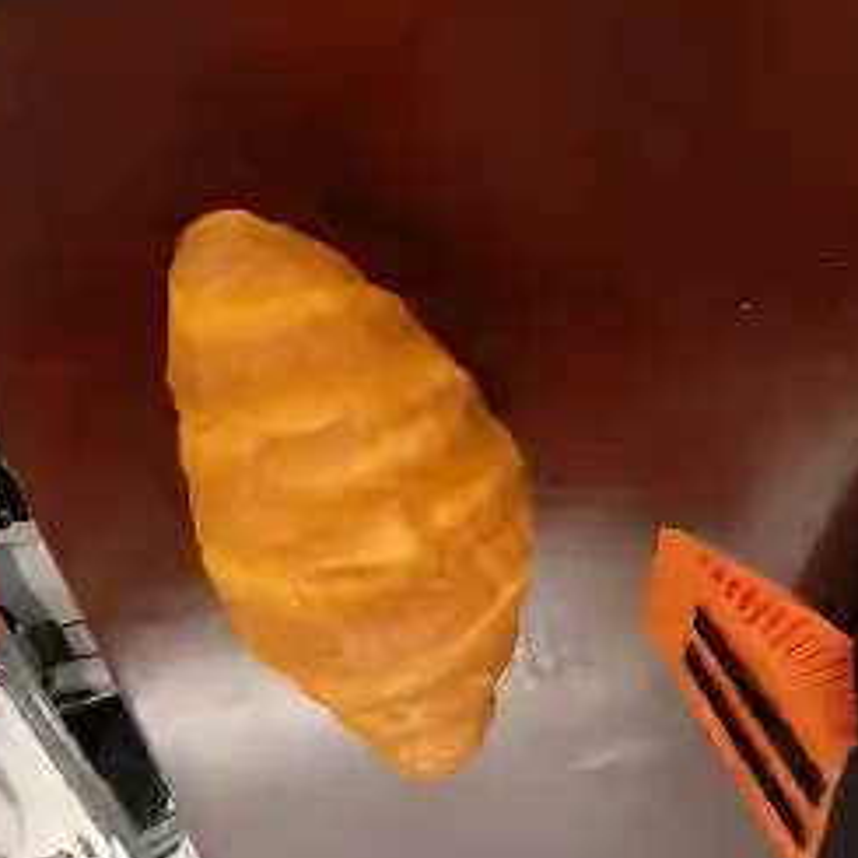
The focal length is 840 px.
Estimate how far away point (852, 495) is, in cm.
20.1
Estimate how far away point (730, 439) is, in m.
0.194
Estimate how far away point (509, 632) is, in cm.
17.7
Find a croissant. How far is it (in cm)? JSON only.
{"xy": [351, 474], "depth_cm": 15.2}
